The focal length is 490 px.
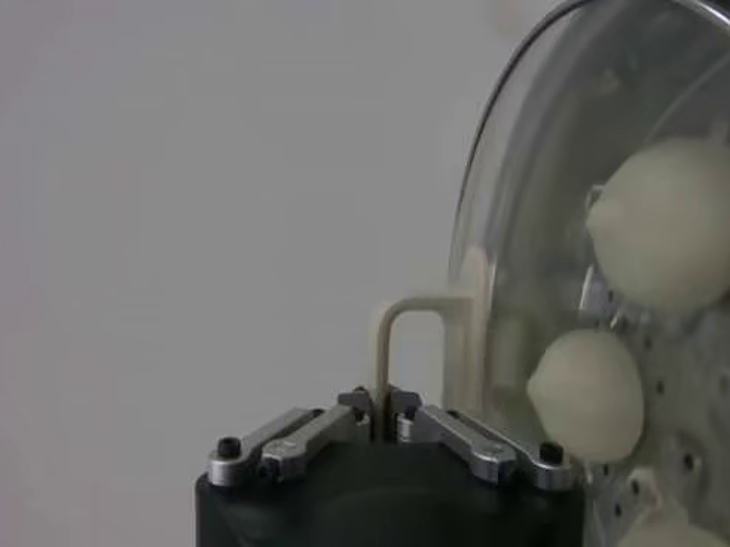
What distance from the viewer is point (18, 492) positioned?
1.631 ft

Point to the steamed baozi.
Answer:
[671,223]

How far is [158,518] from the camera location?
504mm

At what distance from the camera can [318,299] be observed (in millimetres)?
521

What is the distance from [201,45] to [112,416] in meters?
0.400

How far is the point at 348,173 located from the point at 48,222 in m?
0.313

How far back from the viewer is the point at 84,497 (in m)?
0.503

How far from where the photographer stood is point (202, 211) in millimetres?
515

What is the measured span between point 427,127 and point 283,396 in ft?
1.064

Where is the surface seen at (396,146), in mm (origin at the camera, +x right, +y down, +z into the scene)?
(33, -136, 524)

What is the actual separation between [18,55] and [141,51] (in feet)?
0.397

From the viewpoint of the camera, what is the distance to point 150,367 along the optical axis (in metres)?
0.512

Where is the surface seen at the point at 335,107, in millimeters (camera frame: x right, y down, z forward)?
(-32, -175, 518)

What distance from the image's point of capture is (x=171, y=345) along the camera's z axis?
514mm

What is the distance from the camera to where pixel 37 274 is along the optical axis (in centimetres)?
49.4
